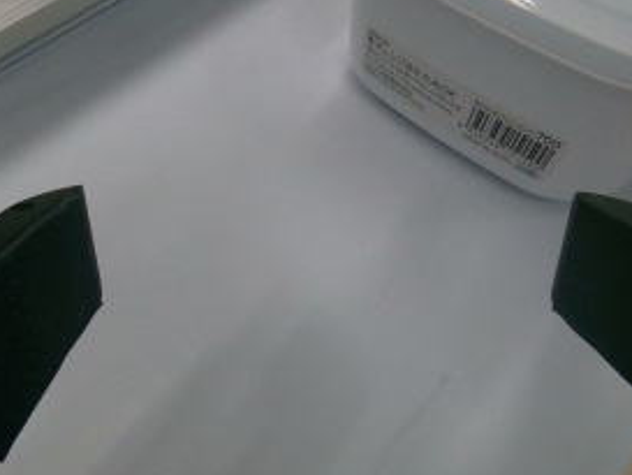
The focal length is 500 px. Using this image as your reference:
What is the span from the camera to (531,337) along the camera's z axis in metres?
0.146

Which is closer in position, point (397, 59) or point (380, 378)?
point (380, 378)

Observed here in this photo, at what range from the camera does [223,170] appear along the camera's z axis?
170mm

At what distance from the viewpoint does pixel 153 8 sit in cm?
20.9

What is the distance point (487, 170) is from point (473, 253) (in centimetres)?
3.3

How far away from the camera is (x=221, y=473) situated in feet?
0.416

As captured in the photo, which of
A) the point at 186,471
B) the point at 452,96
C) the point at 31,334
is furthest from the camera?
the point at 452,96

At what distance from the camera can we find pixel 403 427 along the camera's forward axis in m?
0.134

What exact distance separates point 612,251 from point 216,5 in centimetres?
18.8

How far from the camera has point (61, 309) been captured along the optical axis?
0.085 meters

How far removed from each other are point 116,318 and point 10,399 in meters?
0.073

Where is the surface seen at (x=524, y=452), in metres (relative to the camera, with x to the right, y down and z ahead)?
(0.053, 0.055, 0.132)

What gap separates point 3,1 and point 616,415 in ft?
0.822

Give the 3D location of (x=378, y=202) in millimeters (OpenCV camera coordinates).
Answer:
(20, -11, 166)

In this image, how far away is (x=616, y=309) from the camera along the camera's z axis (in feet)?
0.257

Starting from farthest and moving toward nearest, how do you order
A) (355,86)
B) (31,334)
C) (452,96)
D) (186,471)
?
(355,86) > (452,96) > (186,471) > (31,334)

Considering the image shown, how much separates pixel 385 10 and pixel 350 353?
0.333ft

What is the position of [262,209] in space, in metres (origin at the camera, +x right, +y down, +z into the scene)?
(-0.018, -0.009, 0.164)

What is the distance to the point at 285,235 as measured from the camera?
0.160 m

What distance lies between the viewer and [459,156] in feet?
0.578

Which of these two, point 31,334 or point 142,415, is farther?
point 142,415

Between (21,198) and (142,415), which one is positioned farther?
(21,198)

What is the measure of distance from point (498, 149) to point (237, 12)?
12.3 centimetres
